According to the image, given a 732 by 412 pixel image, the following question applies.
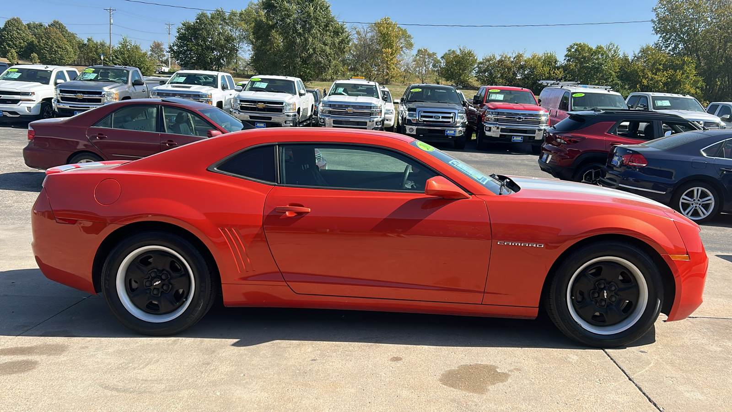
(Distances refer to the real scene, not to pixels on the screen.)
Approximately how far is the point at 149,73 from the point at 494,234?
2166 inches

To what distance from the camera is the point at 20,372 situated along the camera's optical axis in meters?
3.30

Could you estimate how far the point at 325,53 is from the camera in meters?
49.9

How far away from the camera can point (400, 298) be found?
382 cm

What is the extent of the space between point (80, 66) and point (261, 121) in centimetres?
7366

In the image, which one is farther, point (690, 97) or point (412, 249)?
point (690, 97)

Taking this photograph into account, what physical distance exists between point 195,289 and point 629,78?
4289 cm

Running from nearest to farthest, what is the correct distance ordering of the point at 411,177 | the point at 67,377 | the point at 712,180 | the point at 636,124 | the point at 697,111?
the point at 67,377 → the point at 411,177 → the point at 712,180 → the point at 636,124 → the point at 697,111

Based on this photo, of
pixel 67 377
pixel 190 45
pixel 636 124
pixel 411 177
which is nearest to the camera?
pixel 67 377

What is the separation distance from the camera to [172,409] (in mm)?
2945

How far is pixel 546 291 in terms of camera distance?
385 cm

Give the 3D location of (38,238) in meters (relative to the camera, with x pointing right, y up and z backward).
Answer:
(-2.39, -0.24, -3.98)

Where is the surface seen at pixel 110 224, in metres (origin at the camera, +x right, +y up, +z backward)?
(-1.78, -0.13, -3.81)

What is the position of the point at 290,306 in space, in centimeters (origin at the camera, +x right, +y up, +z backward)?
(-54, -72, -391)

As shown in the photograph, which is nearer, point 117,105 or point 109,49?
point 117,105

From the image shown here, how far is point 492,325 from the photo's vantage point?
4.25m

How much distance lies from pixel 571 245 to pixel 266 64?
5088cm

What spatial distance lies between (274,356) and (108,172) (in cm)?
182

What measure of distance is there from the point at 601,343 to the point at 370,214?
6.12 feet

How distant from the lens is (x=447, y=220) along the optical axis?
370 cm

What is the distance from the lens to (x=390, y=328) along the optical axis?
13.5 feet

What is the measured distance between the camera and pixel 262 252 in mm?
3795
